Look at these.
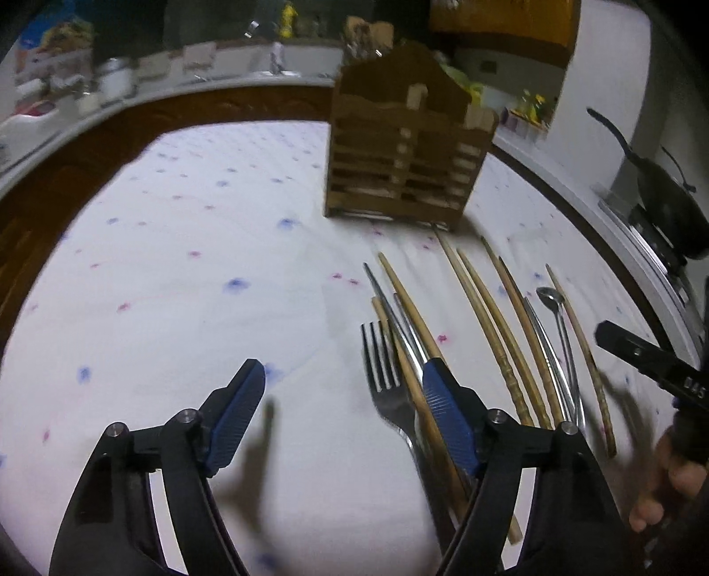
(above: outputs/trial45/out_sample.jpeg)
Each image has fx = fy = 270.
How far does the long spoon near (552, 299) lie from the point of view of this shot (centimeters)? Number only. 22.1
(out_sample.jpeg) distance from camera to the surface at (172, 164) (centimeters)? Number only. 31.3
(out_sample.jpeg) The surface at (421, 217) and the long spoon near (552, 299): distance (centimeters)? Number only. 16.6
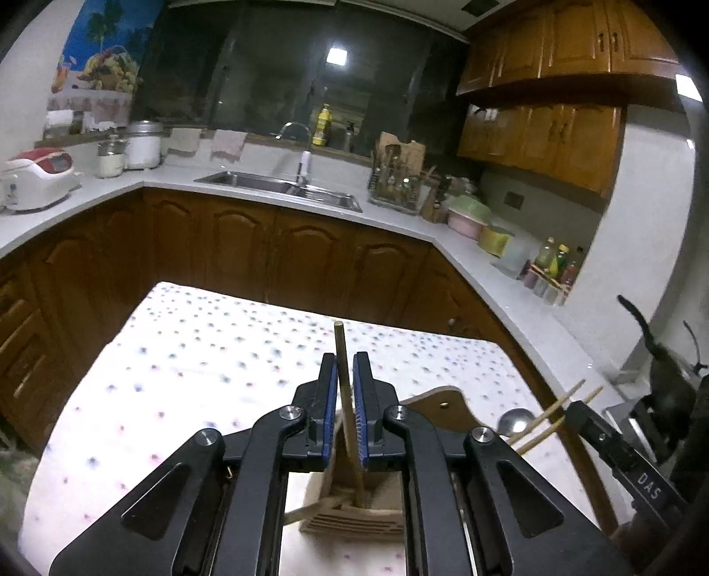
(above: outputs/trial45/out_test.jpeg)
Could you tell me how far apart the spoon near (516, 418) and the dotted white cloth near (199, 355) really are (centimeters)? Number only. 39.5
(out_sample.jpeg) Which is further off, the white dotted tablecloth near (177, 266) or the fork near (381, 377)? white dotted tablecloth
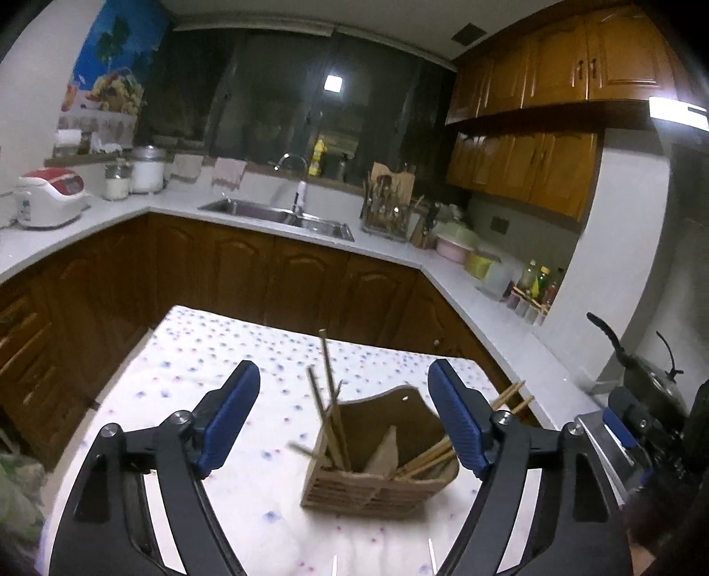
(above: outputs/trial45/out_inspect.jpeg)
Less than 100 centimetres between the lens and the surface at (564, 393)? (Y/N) Y.
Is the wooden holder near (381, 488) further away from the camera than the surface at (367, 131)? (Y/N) N.
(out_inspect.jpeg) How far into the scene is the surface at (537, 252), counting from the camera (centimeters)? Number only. 113.3
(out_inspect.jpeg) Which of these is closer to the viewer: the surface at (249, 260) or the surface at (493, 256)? surface at (249, 260)
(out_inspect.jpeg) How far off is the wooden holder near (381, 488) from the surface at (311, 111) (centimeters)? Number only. 197.5
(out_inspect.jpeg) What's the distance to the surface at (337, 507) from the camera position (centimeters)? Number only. 24.9
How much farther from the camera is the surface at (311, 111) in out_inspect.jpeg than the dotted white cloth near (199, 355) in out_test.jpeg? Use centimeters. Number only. 122.1
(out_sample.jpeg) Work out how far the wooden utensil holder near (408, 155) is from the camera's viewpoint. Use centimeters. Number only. 21.3
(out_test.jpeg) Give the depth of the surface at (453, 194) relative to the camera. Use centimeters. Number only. 157.3
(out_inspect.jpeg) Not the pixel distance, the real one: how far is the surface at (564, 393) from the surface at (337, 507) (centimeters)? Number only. 66.3
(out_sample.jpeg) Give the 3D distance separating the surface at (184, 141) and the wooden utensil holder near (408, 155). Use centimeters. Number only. 41.4
